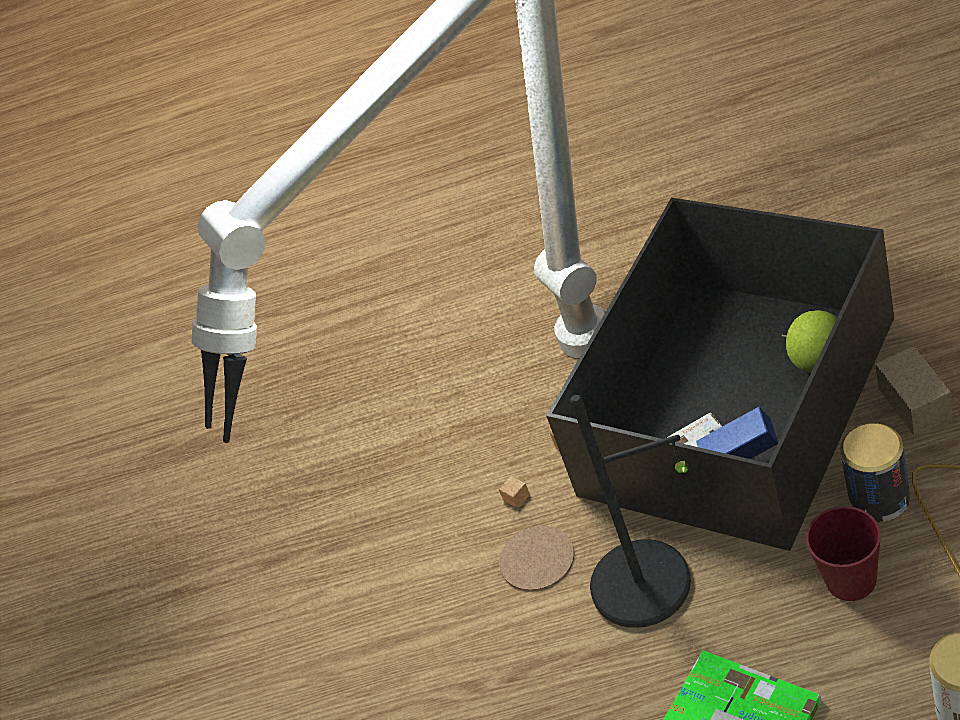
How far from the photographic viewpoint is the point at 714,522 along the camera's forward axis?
2.066 meters

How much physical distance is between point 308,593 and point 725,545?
1.829ft

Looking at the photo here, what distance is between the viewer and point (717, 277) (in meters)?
2.340

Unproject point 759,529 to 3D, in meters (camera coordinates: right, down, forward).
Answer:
(0.345, 0.209, 2.029)

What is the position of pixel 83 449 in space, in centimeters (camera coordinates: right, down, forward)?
(-60.1, 13.6, 249.4)

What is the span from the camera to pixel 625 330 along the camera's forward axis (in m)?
2.203

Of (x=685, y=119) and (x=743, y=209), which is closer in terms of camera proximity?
(x=743, y=209)

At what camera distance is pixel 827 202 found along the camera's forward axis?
2418mm

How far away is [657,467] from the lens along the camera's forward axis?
2.030 meters

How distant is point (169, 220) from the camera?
2.813 m

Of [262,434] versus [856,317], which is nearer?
[856,317]

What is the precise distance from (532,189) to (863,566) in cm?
94.9

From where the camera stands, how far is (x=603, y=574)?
206.8cm

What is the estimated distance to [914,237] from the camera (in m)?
2.325

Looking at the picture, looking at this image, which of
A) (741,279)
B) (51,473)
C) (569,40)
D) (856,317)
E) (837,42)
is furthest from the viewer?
(569,40)

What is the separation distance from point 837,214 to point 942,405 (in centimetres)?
42.3

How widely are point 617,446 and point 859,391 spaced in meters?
0.357
